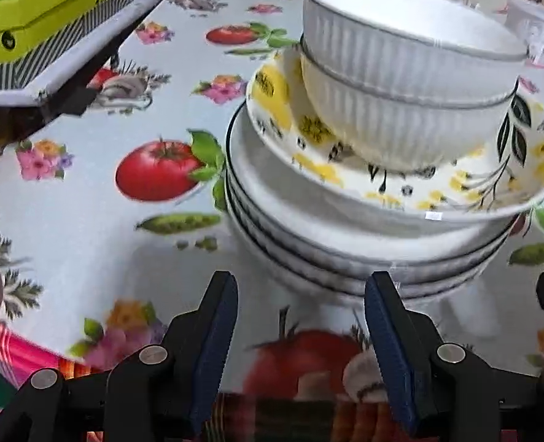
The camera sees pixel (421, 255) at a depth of 16 centimetres.
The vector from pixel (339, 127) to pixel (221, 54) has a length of 28 centimetres.
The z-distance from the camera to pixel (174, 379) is 7 centimetres.
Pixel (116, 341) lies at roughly 18 centimetres from the camera.
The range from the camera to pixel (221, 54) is 39 centimetres.
